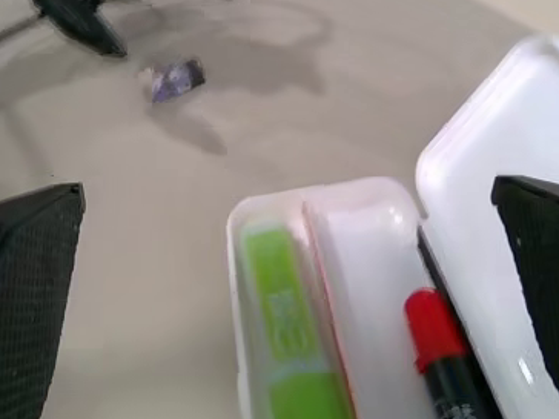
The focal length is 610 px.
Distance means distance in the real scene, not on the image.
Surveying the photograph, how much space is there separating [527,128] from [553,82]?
20 mm

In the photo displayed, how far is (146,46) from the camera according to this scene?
17.42 inches

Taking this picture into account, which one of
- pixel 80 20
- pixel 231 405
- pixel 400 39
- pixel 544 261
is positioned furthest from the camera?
pixel 400 39

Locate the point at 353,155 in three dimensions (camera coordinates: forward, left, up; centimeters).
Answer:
(33.3, -4.0, 3.0)

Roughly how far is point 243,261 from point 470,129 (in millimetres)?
114

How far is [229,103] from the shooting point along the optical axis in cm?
37.9

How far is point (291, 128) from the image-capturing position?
0.36 meters

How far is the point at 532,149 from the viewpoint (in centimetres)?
23.5

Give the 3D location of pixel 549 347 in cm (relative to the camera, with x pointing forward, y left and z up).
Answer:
(9.0, -3.8, -1.9)

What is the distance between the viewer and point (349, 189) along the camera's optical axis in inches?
11.37

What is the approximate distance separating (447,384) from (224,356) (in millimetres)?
87

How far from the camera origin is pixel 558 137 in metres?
0.23

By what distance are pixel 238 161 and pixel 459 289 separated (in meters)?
0.14

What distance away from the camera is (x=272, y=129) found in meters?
0.36

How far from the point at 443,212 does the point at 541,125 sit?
0.190ft

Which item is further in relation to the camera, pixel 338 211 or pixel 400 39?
pixel 400 39

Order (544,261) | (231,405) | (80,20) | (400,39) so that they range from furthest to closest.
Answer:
(400,39), (80,20), (231,405), (544,261)

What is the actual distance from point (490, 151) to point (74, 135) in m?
0.25

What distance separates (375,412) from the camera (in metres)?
0.23

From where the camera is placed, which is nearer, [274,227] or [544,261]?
[544,261]

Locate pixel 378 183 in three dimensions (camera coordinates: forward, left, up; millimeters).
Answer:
(288, -46, 13)

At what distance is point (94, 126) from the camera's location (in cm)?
37.8

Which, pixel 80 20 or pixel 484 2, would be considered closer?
pixel 80 20
